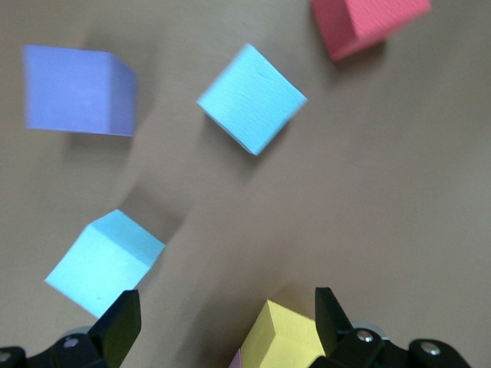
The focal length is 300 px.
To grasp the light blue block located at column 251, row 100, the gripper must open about 6.0 centimeters.
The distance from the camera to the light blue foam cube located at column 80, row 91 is 21.9 centimeters.
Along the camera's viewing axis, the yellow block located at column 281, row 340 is 25.0 centimeters out.
